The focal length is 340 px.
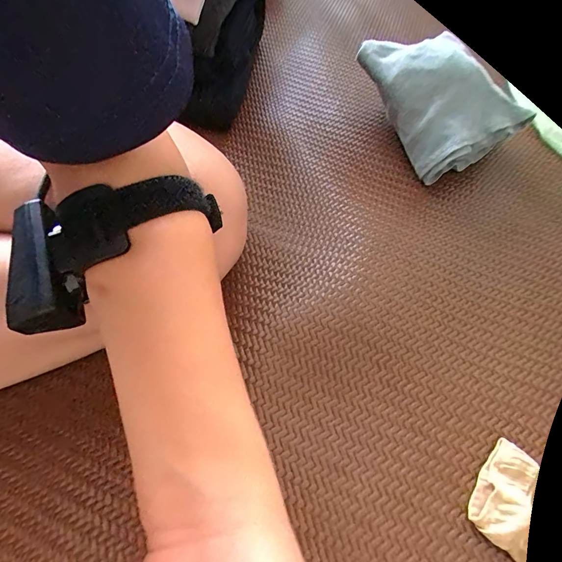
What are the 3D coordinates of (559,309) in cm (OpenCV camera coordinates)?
(25.2, 2.6, 31.0)

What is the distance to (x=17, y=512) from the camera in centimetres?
21.0

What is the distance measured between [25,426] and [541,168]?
0.579 metres

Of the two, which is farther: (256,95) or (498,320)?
(256,95)

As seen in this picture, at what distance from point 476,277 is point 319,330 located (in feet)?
0.545

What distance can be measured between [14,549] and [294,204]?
326 mm

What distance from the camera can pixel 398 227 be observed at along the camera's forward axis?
338mm

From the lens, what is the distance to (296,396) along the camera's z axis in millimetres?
253

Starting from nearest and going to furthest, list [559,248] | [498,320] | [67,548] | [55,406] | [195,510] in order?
[195,510]
[67,548]
[55,406]
[498,320]
[559,248]

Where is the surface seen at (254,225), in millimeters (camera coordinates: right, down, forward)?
(-26, -55, 337)

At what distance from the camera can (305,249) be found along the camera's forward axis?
320 millimetres

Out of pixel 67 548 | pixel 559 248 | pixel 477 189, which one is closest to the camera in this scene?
pixel 67 548

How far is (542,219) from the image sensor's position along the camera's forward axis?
1.201 feet

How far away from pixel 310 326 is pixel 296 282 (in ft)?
0.148

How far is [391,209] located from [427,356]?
159 mm

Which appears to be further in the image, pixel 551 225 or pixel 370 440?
pixel 551 225

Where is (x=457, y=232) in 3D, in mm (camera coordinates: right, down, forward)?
(179, -49, 348)

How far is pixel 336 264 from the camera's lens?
30.5 centimetres

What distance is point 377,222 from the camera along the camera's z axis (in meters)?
0.335

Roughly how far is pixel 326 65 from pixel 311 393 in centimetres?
46.7

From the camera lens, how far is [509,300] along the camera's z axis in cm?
31.1

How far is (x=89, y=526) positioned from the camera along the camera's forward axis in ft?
0.673

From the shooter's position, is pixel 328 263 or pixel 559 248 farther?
pixel 559 248
